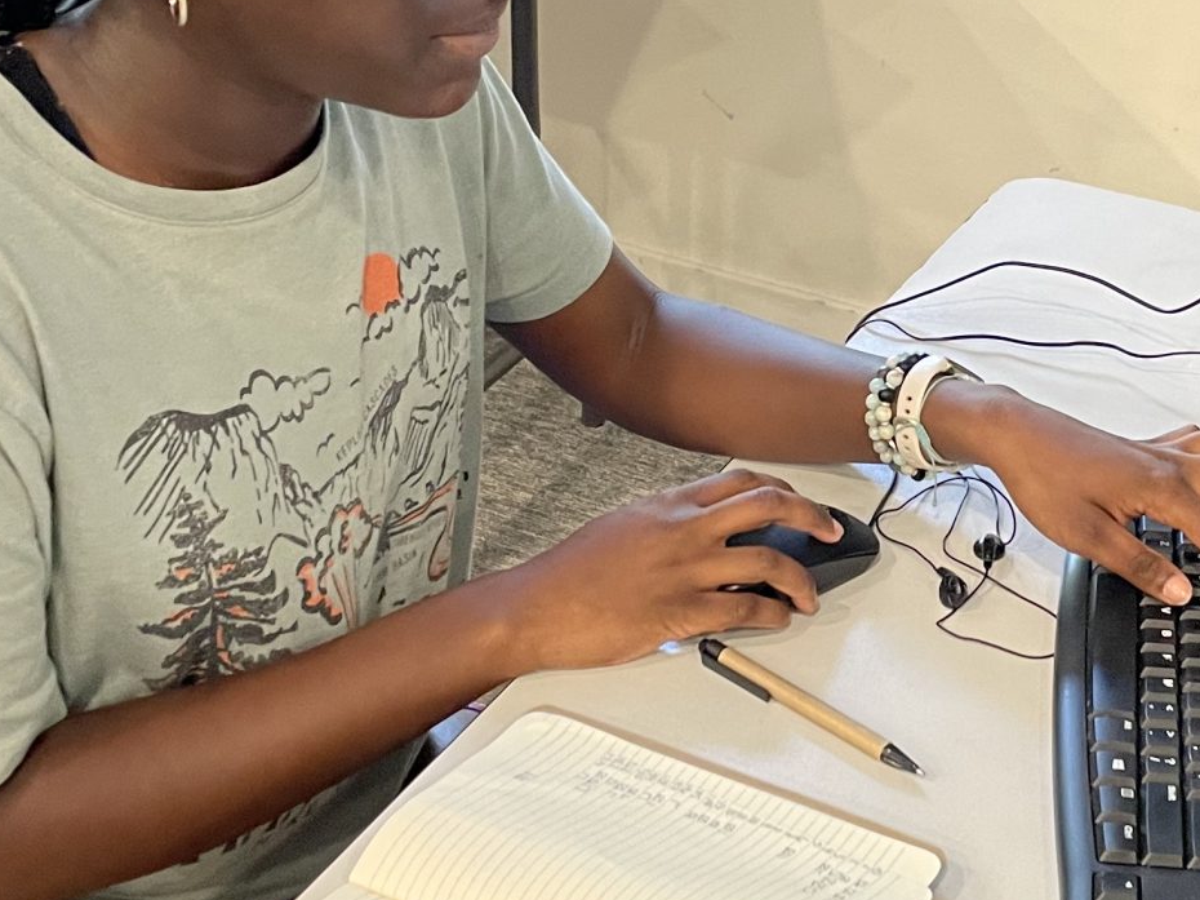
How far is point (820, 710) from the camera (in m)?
1.000
